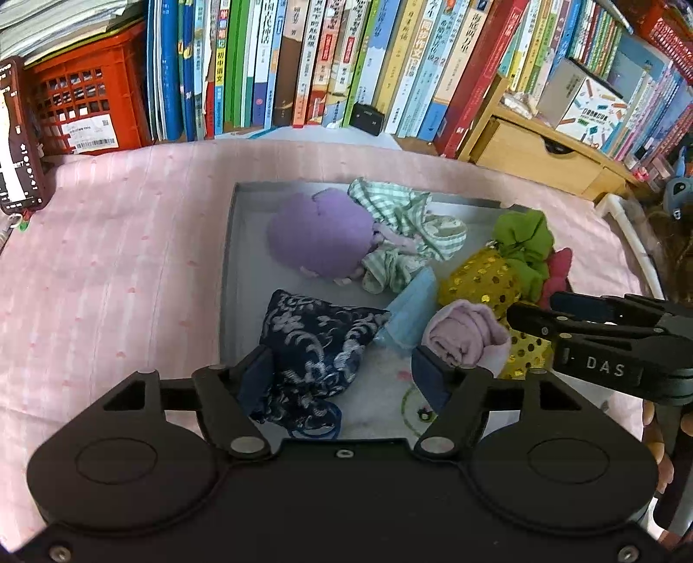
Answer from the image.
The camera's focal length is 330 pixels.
### The purple plush toy at pixel (323, 233) is the target. Which way does the pink cloth at pixel (465, 335) have to move in the image to reach it, right or left?
left

### Is the purple plush toy at pixel (323, 233) over 10 cm wide? True or false?
false

### To reach the green checked cloth at pixel (395, 206), which vertical direction in the picture must the pink cloth at pixel (465, 335) travel?
up

### Tell me if the pink cloth at pixel (465, 335) is up or down from the purple plush toy at pixel (323, 233) in this photo.
down

